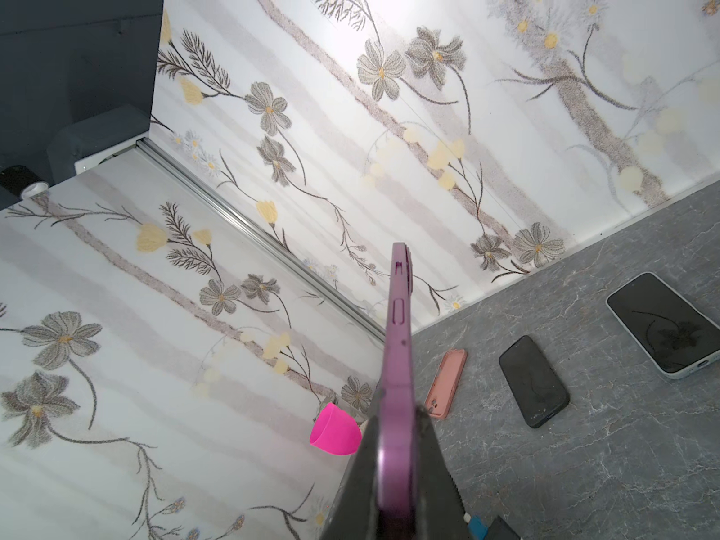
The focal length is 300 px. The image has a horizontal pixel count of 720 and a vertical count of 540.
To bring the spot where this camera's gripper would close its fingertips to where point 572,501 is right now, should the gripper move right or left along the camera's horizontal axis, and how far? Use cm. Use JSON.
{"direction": "right", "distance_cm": 23.7}

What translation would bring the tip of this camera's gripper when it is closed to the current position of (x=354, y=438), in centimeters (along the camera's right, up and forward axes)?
(-1.8, -29.2, 58.3)

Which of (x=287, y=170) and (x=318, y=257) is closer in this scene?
(x=287, y=170)

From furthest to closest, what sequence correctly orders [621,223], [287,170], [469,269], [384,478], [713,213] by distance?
[287,170] → [469,269] → [621,223] → [713,213] → [384,478]

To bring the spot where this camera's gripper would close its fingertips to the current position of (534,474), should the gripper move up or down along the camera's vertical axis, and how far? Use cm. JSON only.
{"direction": "down", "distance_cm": 21.0}

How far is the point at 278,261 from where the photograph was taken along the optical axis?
3.336 ft

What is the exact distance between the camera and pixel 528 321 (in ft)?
1.848

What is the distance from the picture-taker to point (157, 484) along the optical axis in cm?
69.2

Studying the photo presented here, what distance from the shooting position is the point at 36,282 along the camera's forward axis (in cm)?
73.3

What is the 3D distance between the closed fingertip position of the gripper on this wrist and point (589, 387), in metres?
0.440

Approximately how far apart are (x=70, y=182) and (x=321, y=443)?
837mm

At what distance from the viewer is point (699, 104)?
0.388 metres

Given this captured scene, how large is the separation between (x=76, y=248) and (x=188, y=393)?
1.323 ft

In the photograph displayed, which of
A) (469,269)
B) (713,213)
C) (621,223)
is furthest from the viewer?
(469,269)

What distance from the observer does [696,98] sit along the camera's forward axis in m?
0.386

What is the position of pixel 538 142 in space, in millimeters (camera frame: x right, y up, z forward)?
(333, 223, 522)

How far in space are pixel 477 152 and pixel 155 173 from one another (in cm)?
88.3

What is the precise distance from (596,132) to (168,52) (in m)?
0.922

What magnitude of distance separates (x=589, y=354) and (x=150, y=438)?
0.858 meters

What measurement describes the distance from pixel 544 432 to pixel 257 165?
2.753 ft

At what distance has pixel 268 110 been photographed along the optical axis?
0.731m

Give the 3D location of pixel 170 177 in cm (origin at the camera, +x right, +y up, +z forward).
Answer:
(-53.8, 25.3, 94.9)

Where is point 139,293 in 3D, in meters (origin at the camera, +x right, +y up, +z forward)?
(-0.522, -0.050, 0.813)

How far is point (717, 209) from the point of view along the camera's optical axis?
0.369 m

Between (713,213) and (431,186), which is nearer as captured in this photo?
(713,213)

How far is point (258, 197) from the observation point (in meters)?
0.924

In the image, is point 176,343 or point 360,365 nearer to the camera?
point 176,343
